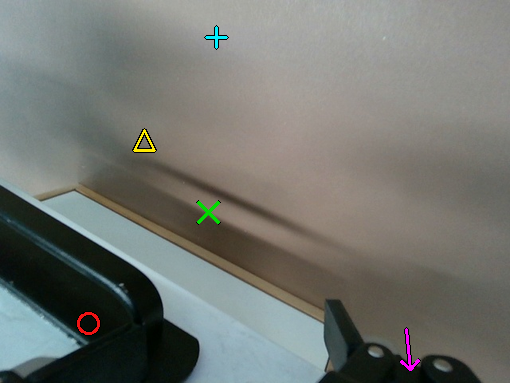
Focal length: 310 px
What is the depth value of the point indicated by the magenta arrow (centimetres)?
About 10.1cm from the camera.
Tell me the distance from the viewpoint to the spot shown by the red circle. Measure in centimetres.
Looks like 14.5cm.
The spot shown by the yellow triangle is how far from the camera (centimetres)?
That's 29.6cm.
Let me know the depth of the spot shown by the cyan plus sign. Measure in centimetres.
23.0cm.
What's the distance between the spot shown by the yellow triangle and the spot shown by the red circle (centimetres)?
~19.0cm
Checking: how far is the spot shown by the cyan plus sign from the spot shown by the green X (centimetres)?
Around 14.8cm.
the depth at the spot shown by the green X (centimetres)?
I'd estimate 29.1cm.
